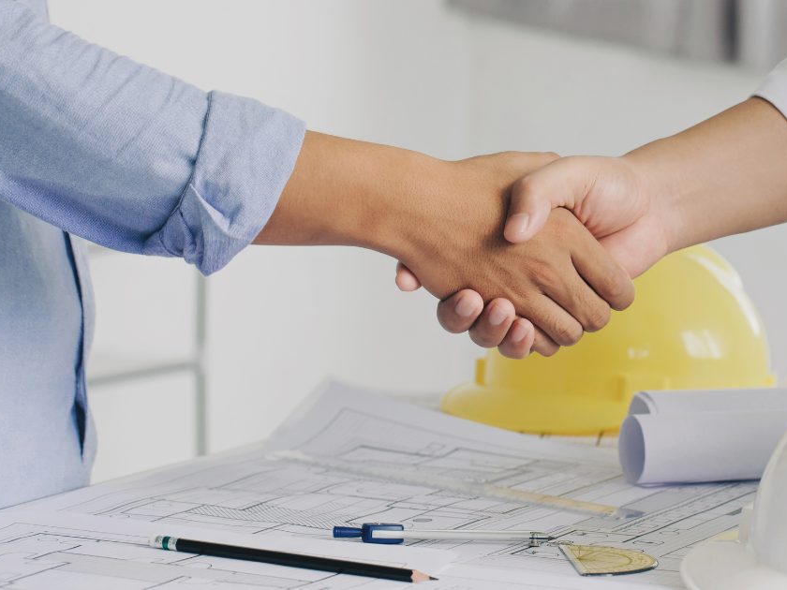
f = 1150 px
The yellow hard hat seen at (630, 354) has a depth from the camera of 96.6 centimetres.
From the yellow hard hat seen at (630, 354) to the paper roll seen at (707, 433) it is 19.8 centimetres.
